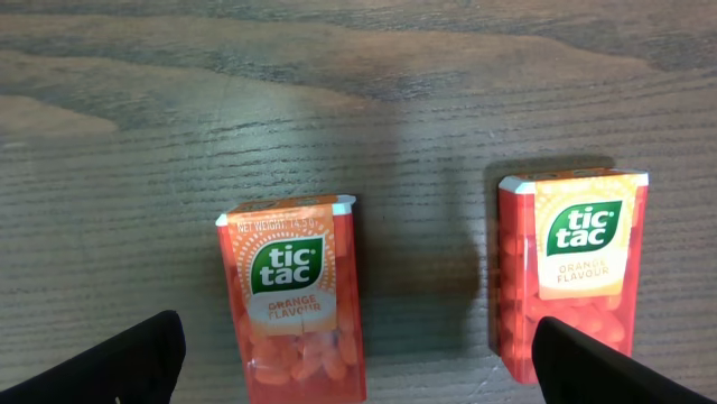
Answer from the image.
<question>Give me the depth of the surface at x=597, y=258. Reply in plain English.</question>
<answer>The surface at x=597, y=258 lies at roughly 104 millimeters from the camera.</answer>
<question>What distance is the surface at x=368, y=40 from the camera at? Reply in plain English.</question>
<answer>Relative to the camera, the surface at x=368, y=40 sits at a depth of 104 millimeters.</answer>
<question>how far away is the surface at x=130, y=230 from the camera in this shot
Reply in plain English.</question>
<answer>The depth of the surface at x=130, y=230 is 112 millimeters.</answer>
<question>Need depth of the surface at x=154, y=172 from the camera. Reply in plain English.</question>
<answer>From the look of it, the surface at x=154, y=172 is 109 millimeters from the camera.</answer>
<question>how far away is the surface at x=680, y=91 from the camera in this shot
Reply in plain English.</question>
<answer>The depth of the surface at x=680, y=91 is 106 millimeters.</answer>
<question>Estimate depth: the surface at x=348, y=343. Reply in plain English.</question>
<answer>The z-distance from the camera to the surface at x=348, y=343 is 108 millimeters.</answer>
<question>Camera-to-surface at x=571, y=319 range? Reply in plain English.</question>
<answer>From the viewpoint of this photo, the surface at x=571, y=319 is 108 millimeters away.</answer>
